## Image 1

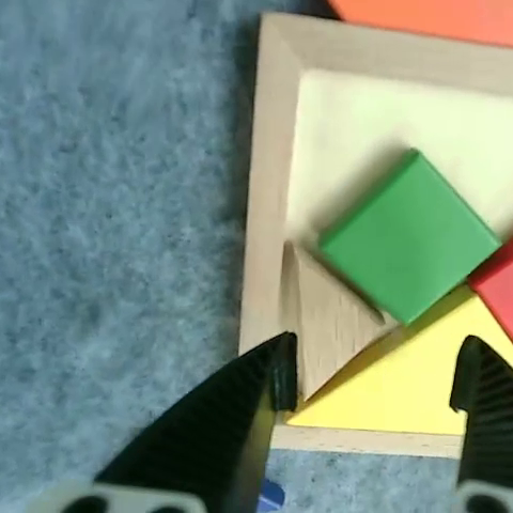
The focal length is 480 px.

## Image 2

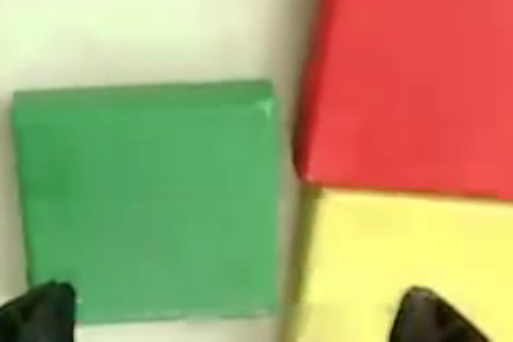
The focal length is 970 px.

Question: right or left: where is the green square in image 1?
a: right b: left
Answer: a

